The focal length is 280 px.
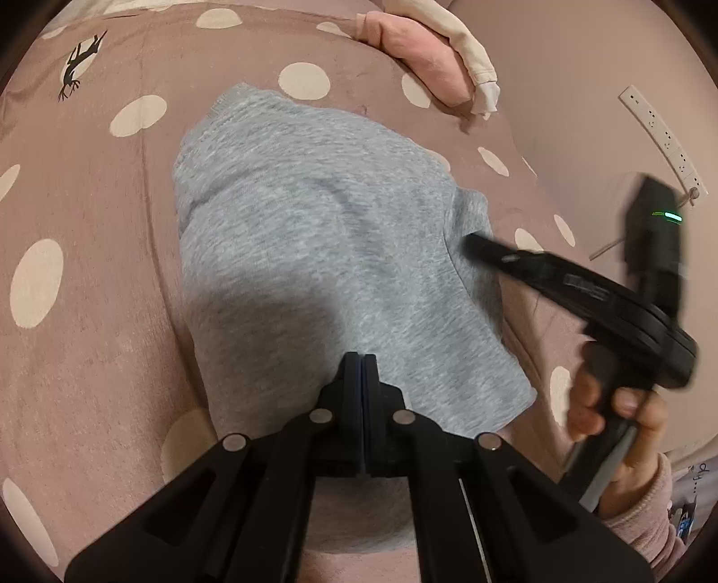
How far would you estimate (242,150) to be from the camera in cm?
10.8

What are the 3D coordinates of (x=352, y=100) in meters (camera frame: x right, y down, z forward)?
(-0.010, -0.238, 0.281)

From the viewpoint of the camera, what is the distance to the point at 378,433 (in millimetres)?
71

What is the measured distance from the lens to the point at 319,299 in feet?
0.35

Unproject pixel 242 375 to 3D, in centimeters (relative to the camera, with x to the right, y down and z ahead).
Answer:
(-4.3, 3.0, 9.0)

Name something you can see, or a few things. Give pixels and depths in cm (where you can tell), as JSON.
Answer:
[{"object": "power strip", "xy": [658, 133]}, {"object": "grey folded garment", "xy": [313, 251], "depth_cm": 10.9}, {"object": "pink spotted bedspread", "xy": [89, 314]}]

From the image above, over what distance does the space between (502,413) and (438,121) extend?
405 millimetres

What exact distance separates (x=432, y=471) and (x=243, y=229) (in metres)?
0.10

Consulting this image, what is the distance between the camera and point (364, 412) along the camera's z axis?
0.263 ft

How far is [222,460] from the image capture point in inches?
2.14

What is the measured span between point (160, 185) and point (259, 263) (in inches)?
5.60

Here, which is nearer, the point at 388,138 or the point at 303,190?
the point at 303,190

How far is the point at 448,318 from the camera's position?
0.16m

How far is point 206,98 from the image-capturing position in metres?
0.20

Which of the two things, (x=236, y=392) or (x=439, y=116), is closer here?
(x=236, y=392)

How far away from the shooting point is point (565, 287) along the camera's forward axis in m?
0.10

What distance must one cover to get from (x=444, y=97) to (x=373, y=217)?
381mm
